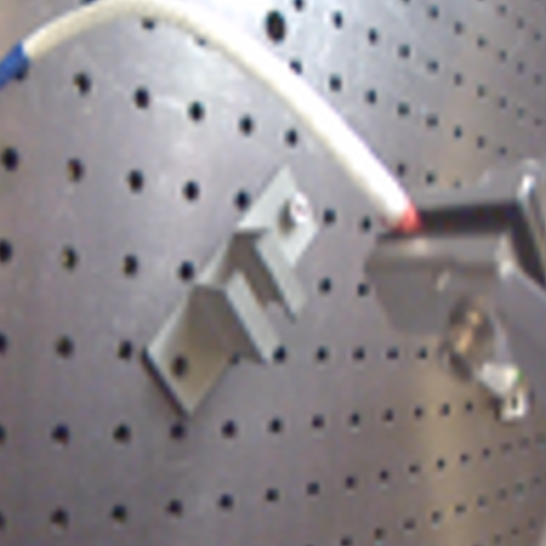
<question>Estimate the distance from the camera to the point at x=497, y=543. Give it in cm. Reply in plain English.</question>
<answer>The distance from the camera to the point at x=497, y=543 is 38.9 centimetres.</answer>
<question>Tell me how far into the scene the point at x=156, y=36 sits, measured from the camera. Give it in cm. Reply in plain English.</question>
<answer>From the lens, the point at x=156, y=36 is about 22.6 centimetres away.</answer>
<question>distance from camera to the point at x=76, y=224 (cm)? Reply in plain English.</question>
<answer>As far as I can tell, the point at x=76, y=224 is 21.0 centimetres from the camera.</answer>
